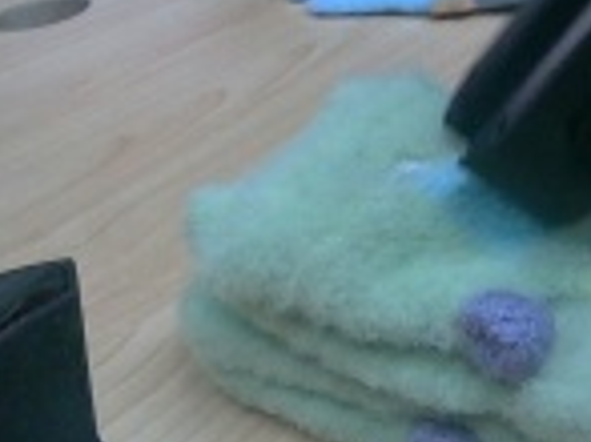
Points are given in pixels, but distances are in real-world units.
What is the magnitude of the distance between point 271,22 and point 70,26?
0.340ft

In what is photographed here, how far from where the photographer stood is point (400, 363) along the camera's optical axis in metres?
0.156

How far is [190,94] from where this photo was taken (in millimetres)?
345

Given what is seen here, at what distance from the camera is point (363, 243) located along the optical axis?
0.518 feet

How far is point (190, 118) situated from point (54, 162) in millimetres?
49

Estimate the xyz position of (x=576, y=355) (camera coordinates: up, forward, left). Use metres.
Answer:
(-0.022, 0.139, -0.047)

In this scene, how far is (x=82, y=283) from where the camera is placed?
24.5 cm

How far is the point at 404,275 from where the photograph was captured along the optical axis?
6.06 inches

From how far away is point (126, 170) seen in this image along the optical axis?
0.299 meters

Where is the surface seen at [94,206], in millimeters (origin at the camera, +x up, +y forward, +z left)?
(4, 281, 60)

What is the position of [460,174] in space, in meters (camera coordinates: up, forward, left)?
(0.009, 0.163, -0.031)

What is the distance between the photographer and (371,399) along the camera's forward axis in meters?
0.165

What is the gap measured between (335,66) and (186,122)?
0.063 metres

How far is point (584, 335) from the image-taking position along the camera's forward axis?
5.56 inches

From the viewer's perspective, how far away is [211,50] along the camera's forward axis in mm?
384
